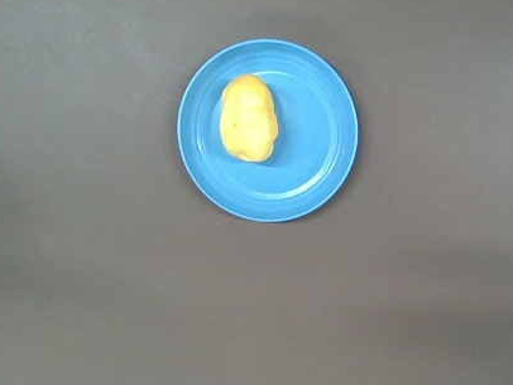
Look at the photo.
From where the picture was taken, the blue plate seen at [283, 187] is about 56.9 centimeters away.
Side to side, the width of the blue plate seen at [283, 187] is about 19.9 centimeters.
